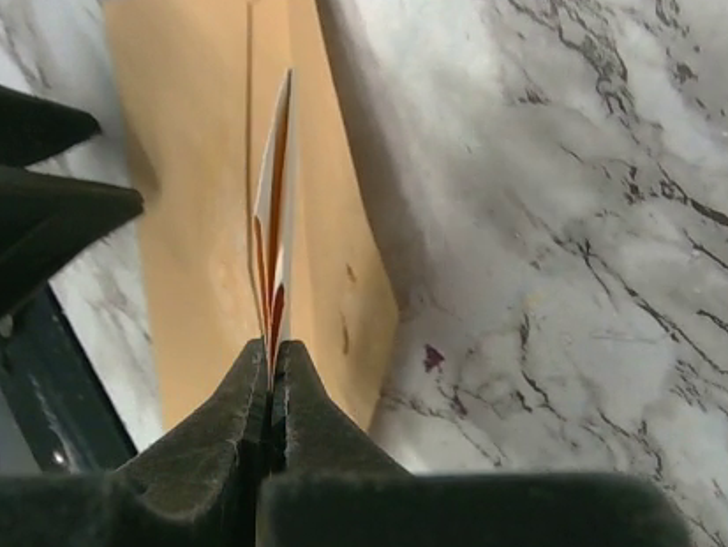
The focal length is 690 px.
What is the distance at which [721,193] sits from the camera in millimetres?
159

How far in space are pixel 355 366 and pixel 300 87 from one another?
94 mm

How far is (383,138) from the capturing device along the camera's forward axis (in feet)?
0.704

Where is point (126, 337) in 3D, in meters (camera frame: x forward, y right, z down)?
(0.349, -0.123, 0.033)

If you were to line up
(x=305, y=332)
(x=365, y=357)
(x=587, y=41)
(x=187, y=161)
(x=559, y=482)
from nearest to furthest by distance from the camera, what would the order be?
(x=559, y=482) < (x=587, y=41) < (x=365, y=357) < (x=305, y=332) < (x=187, y=161)

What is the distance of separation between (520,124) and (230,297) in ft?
0.467

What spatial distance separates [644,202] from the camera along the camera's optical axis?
0.170 metres

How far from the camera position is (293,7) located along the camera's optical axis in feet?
0.736

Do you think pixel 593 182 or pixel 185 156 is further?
pixel 185 156

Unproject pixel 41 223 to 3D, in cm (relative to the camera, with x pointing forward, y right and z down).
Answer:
(25.3, -12.3, -1.9)

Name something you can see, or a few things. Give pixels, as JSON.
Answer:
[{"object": "letter", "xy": [275, 180]}]

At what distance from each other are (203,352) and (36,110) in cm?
13.0

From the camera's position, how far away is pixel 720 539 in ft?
0.582

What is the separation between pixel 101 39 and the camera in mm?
303

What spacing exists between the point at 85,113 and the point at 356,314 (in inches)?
6.93

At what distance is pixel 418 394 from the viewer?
0.754 ft

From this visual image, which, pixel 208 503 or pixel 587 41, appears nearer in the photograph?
pixel 208 503

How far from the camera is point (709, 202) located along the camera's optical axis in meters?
0.161
